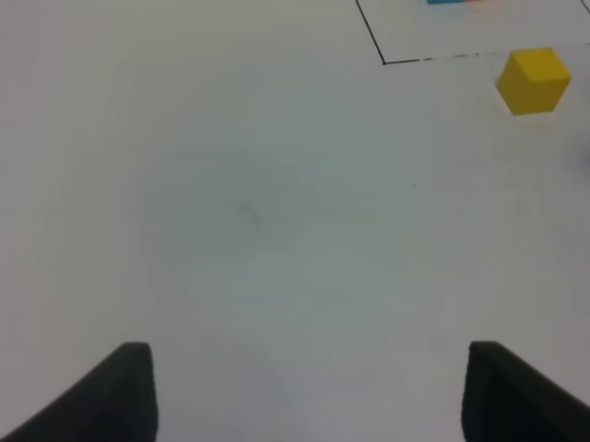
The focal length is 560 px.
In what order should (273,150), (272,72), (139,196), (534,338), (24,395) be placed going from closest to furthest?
(24,395), (534,338), (139,196), (273,150), (272,72)

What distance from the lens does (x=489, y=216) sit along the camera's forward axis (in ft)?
1.37

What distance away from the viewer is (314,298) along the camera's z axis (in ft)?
1.24

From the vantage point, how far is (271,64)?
0.51 m

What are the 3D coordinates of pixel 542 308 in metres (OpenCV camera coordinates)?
(0.166, 0.061, 0.377)

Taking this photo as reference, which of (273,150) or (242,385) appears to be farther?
(273,150)

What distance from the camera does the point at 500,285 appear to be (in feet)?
1.27

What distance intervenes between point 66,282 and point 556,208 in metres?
0.36

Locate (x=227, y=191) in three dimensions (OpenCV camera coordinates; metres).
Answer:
(-0.051, -0.020, 0.427)

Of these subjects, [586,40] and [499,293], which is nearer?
[499,293]

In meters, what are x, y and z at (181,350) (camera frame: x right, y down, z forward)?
(-0.071, 0.084, 0.357)

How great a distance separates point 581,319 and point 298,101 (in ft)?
0.89

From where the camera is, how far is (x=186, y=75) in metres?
0.50

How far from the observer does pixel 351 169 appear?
1.448 ft

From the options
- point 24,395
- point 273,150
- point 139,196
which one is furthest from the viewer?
point 273,150

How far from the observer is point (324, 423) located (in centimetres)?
33.3

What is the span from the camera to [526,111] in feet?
1.56

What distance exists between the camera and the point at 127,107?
0.47 meters

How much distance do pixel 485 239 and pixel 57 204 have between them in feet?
1.03

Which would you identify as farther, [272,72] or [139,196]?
[272,72]

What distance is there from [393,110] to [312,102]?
0.225ft

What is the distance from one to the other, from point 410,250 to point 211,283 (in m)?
0.14

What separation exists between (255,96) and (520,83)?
0.22m
